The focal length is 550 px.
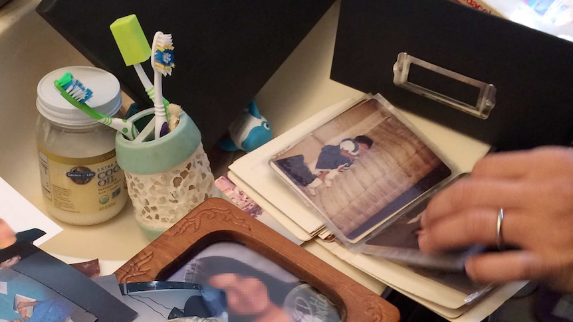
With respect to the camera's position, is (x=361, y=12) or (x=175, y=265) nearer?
(x=175, y=265)

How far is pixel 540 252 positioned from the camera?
0.41 m

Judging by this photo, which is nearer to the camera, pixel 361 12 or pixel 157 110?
pixel 157 110

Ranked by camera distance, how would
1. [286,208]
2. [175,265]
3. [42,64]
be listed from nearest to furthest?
[175,265] → [286,208] → [42,64]

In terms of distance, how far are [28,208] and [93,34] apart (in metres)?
0.18

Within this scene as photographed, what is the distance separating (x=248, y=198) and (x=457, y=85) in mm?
263

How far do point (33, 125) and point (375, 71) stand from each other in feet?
1.39

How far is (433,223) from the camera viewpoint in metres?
0.47

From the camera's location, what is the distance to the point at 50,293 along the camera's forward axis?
1.28 ft

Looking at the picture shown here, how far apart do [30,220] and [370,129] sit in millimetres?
368

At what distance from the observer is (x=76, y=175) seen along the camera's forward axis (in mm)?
550

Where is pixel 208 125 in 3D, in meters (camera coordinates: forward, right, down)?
(0.63, -0.09, -0.04)

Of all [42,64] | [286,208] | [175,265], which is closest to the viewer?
[175,265]

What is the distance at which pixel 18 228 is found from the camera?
1.59ft

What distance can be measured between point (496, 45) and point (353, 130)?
18 cm

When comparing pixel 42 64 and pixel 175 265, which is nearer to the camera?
pixel 175 265

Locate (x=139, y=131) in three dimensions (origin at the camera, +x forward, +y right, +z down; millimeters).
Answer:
(550, -148, -29)

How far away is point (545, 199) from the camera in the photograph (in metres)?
0.42

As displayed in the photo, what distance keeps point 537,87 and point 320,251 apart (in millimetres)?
280

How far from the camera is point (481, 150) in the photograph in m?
0.64

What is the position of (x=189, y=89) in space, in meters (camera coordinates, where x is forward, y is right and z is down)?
(0.60, -0.11, -0.08)

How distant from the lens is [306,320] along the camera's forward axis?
16.7 inches

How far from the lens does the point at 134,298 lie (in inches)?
15.7
